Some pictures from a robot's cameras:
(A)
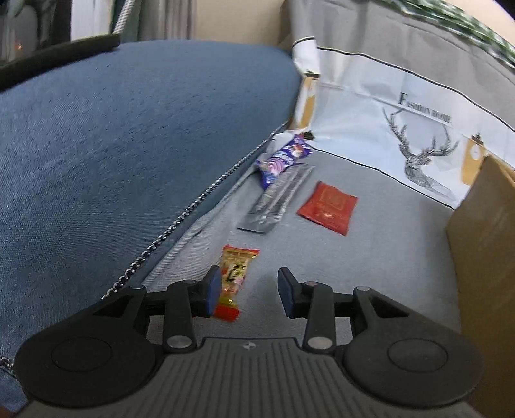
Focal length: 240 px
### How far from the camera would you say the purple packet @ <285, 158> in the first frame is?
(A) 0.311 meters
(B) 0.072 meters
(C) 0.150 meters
A

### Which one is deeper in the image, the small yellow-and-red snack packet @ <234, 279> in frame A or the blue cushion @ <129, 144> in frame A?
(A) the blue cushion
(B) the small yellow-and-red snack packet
B

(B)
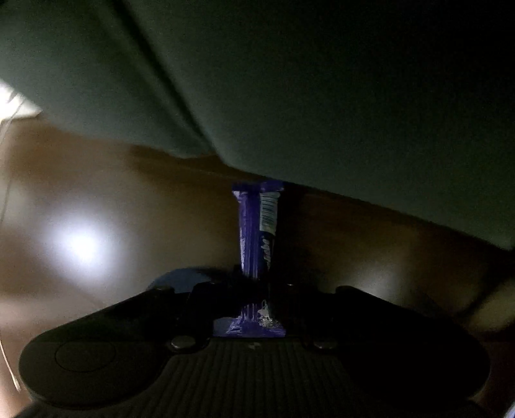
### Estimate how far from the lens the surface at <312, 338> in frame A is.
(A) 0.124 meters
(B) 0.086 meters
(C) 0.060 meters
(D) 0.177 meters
C

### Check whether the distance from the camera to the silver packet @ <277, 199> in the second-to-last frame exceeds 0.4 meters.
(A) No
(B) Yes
A

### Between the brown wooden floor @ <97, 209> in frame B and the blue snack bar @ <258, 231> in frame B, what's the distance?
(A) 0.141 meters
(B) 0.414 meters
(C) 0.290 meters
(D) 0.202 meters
A

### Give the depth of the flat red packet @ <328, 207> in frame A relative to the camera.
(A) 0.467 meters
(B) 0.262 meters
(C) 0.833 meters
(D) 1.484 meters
B

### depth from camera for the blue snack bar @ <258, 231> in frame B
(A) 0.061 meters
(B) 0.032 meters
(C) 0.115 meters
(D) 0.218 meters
C

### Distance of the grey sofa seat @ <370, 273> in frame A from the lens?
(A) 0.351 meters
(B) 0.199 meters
B

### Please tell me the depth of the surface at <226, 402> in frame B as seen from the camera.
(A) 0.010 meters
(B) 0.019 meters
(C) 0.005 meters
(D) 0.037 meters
D

